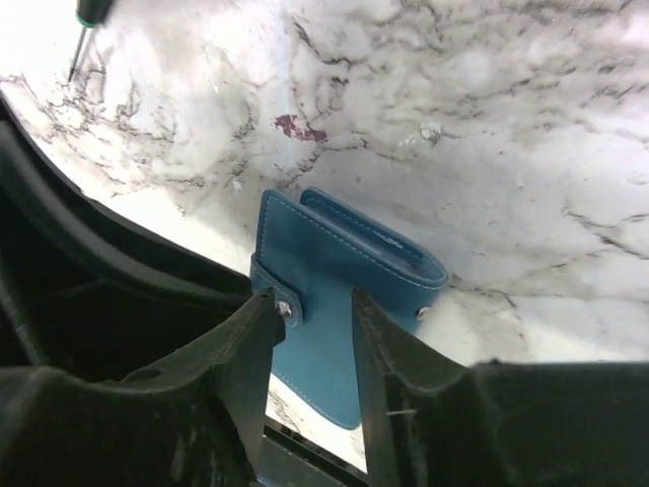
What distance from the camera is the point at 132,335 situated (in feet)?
0.404

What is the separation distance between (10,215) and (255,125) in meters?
0.105

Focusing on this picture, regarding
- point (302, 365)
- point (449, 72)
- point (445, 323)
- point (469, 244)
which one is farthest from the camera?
point (302, 365)

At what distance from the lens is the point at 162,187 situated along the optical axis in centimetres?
23.0

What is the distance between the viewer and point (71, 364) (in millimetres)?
114

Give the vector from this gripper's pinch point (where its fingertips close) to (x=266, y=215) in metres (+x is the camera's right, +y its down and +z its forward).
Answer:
(-0.021, -0.033, 0.024)

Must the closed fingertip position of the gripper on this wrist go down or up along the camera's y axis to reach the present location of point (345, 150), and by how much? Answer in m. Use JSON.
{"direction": "up", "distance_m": 0.057}

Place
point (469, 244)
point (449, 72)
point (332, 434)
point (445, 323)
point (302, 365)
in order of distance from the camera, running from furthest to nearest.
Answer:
point (332, 434)
point (302, 365)
point (445, 323)
point (469, 244)
point (449, 72)

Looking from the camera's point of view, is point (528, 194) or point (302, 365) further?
point (302, 365)

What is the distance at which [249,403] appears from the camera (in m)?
0.106

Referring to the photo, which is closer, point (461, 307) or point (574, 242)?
point (574, 242)

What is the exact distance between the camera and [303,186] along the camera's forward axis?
0.572ft

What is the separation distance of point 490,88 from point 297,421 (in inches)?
9.14

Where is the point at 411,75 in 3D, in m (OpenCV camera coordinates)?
(0.027, -0.056, 0.130)

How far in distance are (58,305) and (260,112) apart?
0.352 ft

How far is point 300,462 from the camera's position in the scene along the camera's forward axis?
0.293m

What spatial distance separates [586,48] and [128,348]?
0.157 m

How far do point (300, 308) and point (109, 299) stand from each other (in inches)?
3.34

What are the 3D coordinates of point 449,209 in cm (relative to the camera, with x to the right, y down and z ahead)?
(4.4, -1.3, 14.3)

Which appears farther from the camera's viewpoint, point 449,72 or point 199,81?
point 199,81

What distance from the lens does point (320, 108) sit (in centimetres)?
15.3

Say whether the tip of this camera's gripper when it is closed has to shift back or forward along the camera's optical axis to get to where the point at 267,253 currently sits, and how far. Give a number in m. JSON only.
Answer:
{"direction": "forward", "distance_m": 0.032}

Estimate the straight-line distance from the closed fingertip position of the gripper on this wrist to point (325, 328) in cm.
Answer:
3.5

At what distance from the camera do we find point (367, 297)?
0.134 m

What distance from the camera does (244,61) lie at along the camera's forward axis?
0.530 ft

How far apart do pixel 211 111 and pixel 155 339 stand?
4.24 inches

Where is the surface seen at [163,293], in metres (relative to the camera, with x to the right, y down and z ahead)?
(-0.052, 0.015, 0.125)
